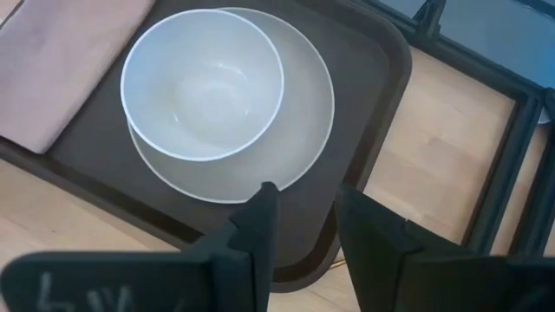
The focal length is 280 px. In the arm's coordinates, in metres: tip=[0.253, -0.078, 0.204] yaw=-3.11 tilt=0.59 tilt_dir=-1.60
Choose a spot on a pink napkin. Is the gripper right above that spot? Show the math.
Pink napkin: pixel (64, 35)
Where the gripper would land: (278, 214)
Gap right in the image ≈ -0.266 m
Gap up in the image ≈ 0.217 m
Image right, in the arm's axes = (cos(yaw), sin(yaw)) = (cos(-3.11), sin(-3.11)) = (-1.000, -0.032)
Image up, in the arm's axes = (-sin(yaw), cos(yaw)) = (0.032, -1.000)
Move = gap right × image right + gap up × image up = -0.266 × (-1.000, -0.032) + 0.217 × (0.032, -1.000) = (0.273, -0.208) m
Goal = tip + move = (0.253, -0.078) + (0.273, -0.208) = (0.526, -0.286) m
Length of the move = √(0.273² + (-0.208)²) = 0.343 m
Lined up (within 0.02 m)? 0.343 ≥ 0.02, so no
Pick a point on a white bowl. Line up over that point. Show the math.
White bowl: pixel (203, 73)
Where the gripper would land: (278, 214)
Gap right in the image ≈ -0.085 m
Gap up in the image ≈ 0.154 m
Image right, in the arm's axes = (cos(yaw), sin(yaw)) = (cos(-3.11), sin(-3.11)) = (-1.000, -0.032)
Image up, in the arm's axes = (-sin(yaw), cos(yaw)) = (0.032, -1.000)
Move = gap right × image right + gap up × image up = -0.085 × (-1.000, -0.032) + 0.154 × (0.032, -1.000) = (0.090, -0.151) m
Goal = tip + move = (0.253, -0.078) + (0.090, -0.151) = (0.343, -0.229) m
Length of the move = √(0.090² + (-0.151)²) = 0.176 m
Lined up to begin with (within 0.02 m)? 0.176 ≥ 0.02, so no
